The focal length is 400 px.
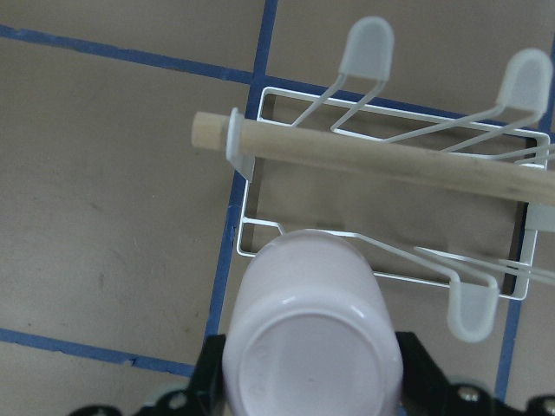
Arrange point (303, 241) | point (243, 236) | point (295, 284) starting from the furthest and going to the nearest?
1. point (243, 236)
2. point (303, 241)
3. point (295, 284)

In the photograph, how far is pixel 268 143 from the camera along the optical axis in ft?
0.481

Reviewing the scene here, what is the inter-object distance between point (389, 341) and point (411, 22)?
0.278m

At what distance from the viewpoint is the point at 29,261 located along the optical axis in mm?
320

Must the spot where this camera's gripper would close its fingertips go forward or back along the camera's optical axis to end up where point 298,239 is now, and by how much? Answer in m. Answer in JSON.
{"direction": "forward", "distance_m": 0.020}

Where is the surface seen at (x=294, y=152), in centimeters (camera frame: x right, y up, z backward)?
(0.6, 2.0, -14.7)

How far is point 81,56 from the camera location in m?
0.320

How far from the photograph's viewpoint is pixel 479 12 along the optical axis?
32.2 cm

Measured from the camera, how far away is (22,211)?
320 millimetres

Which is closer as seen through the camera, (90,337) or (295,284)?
(295,284)

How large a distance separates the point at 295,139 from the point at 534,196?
9.2 cm

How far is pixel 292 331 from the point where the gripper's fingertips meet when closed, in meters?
0.034

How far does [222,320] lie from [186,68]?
0.666ft

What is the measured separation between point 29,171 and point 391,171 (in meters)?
0.295

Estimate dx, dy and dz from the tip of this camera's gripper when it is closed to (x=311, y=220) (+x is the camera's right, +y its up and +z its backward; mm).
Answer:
(14, 48, -161)

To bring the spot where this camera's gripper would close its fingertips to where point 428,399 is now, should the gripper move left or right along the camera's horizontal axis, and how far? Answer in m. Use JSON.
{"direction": "right", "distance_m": 0.033}

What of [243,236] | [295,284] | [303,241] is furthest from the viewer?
[243,236]

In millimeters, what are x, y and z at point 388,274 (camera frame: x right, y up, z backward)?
(87, -53, -320)

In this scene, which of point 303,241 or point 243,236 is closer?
point 303,241

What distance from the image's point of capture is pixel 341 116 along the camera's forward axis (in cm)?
32.0

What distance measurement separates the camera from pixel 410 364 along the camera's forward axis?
0.133m

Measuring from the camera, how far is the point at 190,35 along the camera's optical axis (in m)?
0.321

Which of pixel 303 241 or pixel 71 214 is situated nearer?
pixel 303 241

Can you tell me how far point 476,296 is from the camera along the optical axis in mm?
167

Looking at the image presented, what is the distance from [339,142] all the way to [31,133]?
281 mm

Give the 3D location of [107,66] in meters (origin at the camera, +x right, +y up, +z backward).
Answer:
(-0.136, 0.113, -0.320)

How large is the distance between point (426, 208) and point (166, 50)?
24.2 cm
